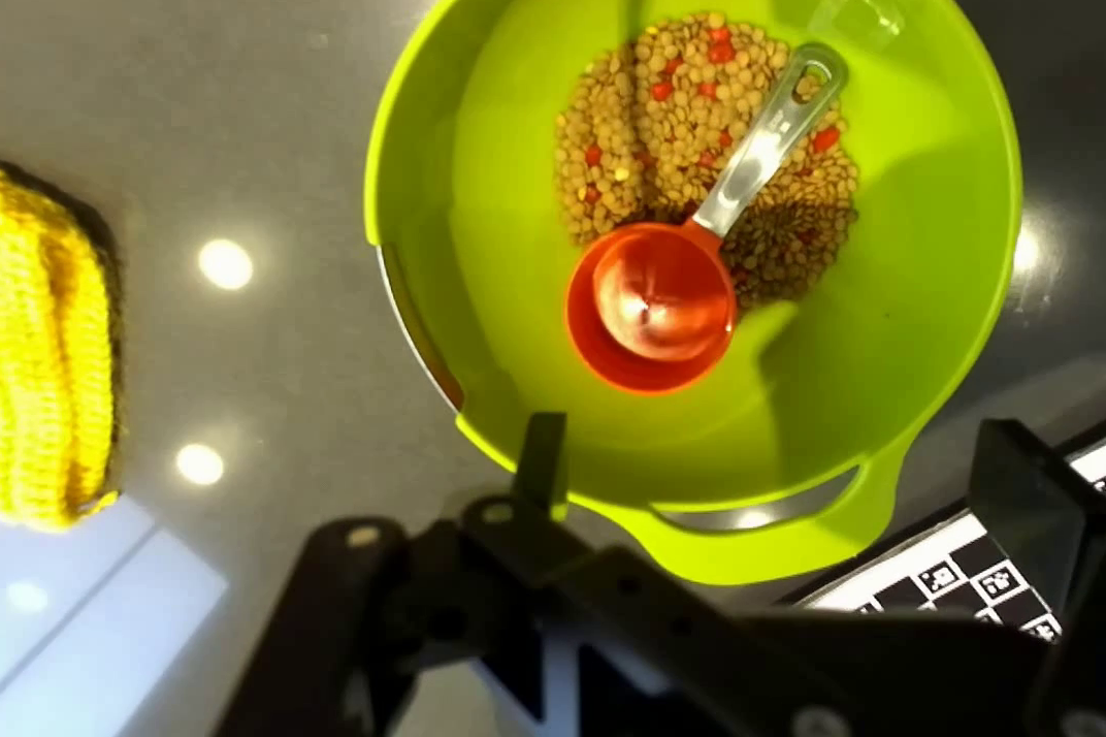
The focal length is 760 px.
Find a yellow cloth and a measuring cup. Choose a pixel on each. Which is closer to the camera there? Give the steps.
Yellow cloth: at (40, 345), depth ≈ 32.8 cm
Measuring cup: at (649, 303), depth ≈ 27.2 cm
Depths: 27.2 < 32.8
Closer to the camera: measuring cup
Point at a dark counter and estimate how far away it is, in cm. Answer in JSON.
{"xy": [313, 148], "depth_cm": 30.4}
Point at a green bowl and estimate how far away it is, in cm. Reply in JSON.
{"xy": [903, 334], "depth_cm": 25.7}
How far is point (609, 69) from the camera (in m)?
0.27
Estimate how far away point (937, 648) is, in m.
0.09
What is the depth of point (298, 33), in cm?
28.6
